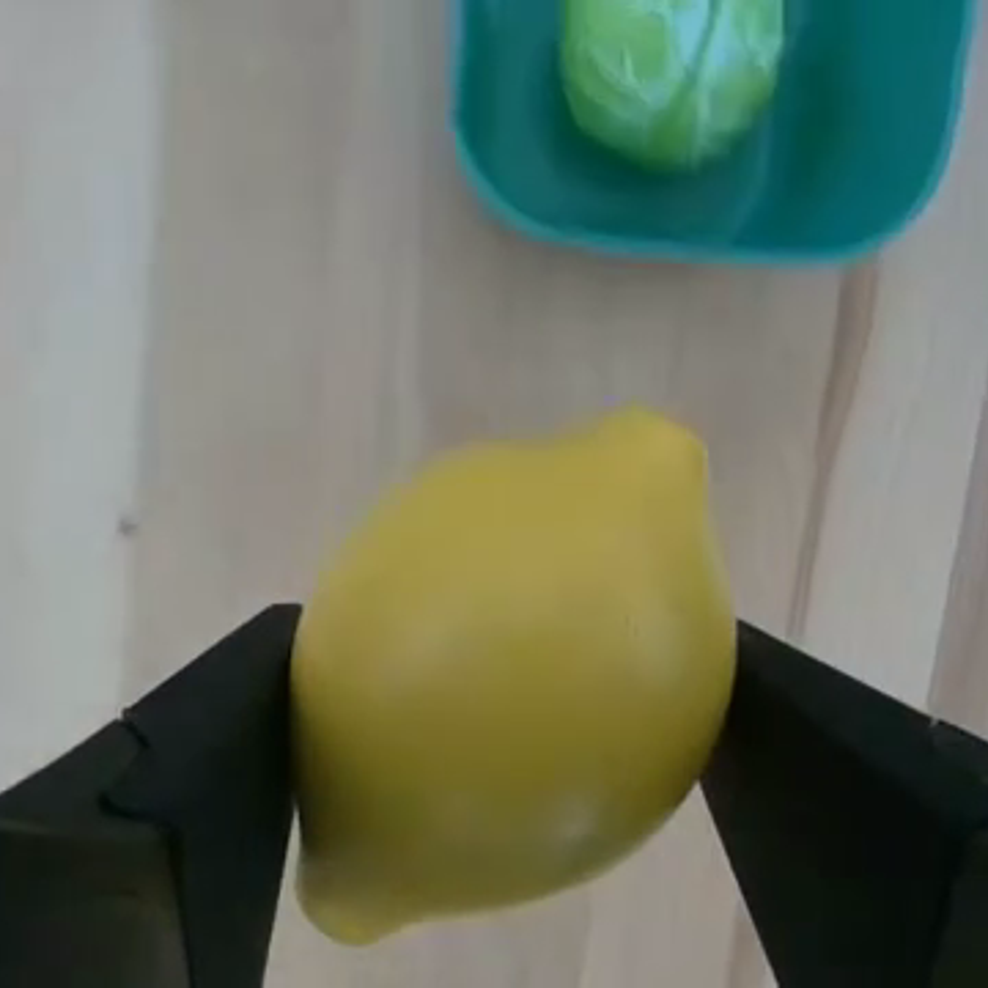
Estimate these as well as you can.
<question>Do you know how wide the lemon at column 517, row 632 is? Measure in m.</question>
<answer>0.044</answer>
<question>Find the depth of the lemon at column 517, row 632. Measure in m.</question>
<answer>0.077</answer>
